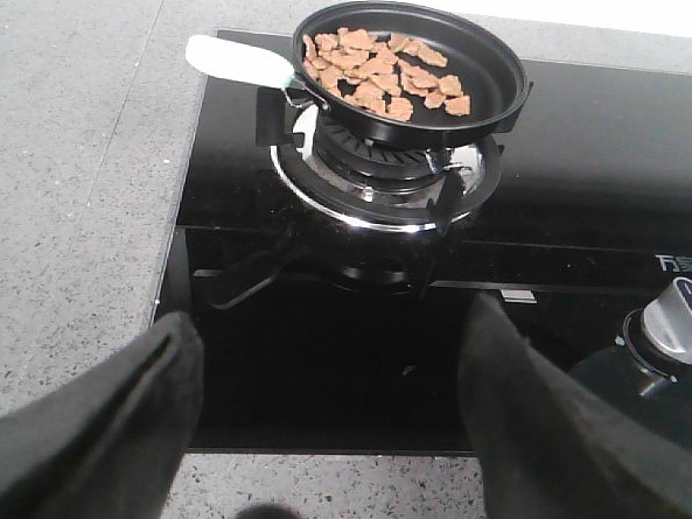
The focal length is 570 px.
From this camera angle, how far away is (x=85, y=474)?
0.073m

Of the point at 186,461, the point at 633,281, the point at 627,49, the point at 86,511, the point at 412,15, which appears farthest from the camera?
the point at 627,49

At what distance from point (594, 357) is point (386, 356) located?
0.420 ft

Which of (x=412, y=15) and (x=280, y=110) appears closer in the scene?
(x=280, y=110)

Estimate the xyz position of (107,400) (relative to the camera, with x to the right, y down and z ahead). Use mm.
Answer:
(-32, 19, 79)

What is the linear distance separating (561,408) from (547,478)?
0.011 m

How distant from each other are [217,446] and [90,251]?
0.506 ft

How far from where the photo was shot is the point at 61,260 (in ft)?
1.160

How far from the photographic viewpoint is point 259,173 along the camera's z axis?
422 millimetres

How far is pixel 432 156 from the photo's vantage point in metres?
0.369

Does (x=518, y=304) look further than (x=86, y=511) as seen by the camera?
Yes

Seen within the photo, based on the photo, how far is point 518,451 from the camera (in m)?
0.093

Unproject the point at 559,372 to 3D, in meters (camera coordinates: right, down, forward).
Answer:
(0.033, 0.017, 0.090)

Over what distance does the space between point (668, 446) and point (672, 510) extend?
14 mm

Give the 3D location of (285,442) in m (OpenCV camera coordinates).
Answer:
(-0.031, 0.092, 0.295)

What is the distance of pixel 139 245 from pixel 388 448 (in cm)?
19.9

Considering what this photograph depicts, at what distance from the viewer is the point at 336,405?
1.021ft

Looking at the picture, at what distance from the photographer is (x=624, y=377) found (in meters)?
0.346

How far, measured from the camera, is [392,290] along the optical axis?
36.6cm

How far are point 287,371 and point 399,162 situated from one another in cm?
16.6

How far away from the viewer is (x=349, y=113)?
340mm

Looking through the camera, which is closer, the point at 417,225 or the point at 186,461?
the point at 186,461

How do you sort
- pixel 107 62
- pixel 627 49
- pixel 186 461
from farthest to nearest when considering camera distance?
pixel 627 49
pixel 107 62
pixel 186 461
